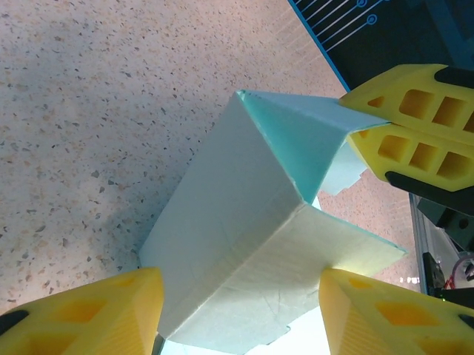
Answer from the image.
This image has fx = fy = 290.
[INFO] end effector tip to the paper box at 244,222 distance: 0.023 m.
